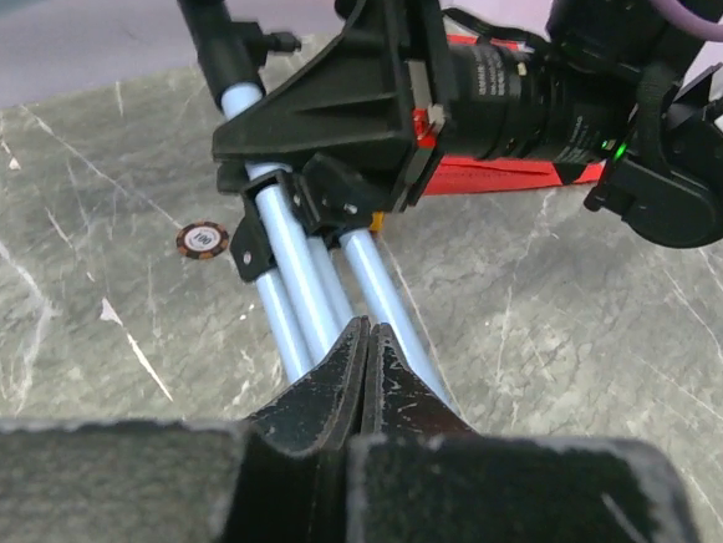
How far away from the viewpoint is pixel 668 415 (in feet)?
1.184

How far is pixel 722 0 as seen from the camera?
21.1 cm

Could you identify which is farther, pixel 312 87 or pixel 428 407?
pixel 312 87

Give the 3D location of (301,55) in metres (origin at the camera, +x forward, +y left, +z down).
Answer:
(0.653, 0.071, -0.261)

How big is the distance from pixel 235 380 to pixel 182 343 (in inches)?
1.90

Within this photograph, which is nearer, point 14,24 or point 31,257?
point 31,257

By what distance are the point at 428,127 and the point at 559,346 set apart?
236 millimetres

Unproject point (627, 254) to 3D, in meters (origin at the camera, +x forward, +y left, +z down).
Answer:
(0.468, -0.240, -0.015)

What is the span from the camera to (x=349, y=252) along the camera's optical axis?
0.227 metres

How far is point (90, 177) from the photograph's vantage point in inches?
18.71

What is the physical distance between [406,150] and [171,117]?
392 millimetres

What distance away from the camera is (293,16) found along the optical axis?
665 millimetres

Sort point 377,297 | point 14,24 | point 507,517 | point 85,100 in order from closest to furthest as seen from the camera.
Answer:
point 507,517 < point 377,297 < point 14,24 < point 85,100

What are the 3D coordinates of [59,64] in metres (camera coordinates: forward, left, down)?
(0.537, 0.294, -0.202)

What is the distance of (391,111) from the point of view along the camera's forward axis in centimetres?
23.4

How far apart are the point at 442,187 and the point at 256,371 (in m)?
0.251

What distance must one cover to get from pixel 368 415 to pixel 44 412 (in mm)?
318

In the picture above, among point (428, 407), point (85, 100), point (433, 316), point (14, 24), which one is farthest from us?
point (85, 100)

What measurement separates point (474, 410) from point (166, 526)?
34.2cm

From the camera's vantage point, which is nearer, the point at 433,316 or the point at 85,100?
the point at 433,316

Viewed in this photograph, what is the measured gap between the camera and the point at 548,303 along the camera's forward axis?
0.421 metres

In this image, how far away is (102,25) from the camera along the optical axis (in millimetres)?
539

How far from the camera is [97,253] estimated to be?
418mm
